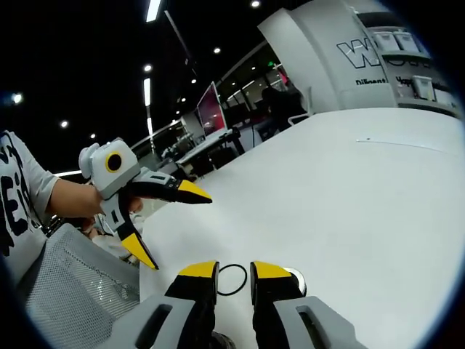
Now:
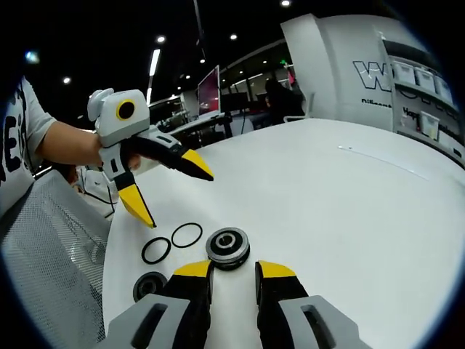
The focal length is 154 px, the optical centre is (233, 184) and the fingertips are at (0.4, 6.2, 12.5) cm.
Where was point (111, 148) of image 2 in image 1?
[110, 200]
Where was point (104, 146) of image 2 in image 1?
[104, 198]
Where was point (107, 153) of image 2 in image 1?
[108, 205]
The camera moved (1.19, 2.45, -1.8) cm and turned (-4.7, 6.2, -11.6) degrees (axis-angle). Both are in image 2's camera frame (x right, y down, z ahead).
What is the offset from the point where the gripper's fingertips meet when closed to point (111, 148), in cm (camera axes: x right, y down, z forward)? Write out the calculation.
Same point in image 1: (110, 200)
Lens distortion: too large to triangulate
Estimated depth ≈ 14.9 cm
Right of the camera ≈ -15.9 cm
Down from the camera ≈ -4.7 cm
From the fingertips = (right, down, depth) − fingertips = (-15.9, -4.7, 14.9) − (0.4, 6.2, 12.5) = (-16.3, -10.9, 2.4) cm
Between the fingers? no
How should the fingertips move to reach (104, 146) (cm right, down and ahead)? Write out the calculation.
Same point in image 1: (104, 198)
Lens distortion: too large to triangulate
Estimated depth ≈ 14.3 cm
Right of the camera ≈ -16.9 cm
Down from the camera ≈ -5.0 cm
From the fingertips = (right, down, depth) − fingertips = (-16.9, -5.0, 14.3) − (0.4, 6.2, 12.5) = (-17.3, -11.2, 1.8) cm
Between the fingers? no
